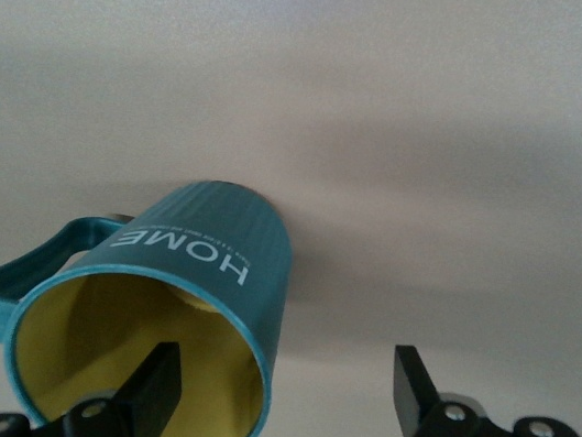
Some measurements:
Find the left/right offset of the dark teal cup relative to the tips of the gripper. I need it in cm. Use a full sentence.

The lateral move that lines the hand up with the dark teal cup is 2.7 centimeters left.

For the dark teal cup, give the up-or-down offset from the gripper's boresight in the wrist image. I need it in cm. Use a full sentence.

Aligning the fingers with the dark teal cup, as seen in the wrist camera, takes a vertical move of 4.3 centimeters up.

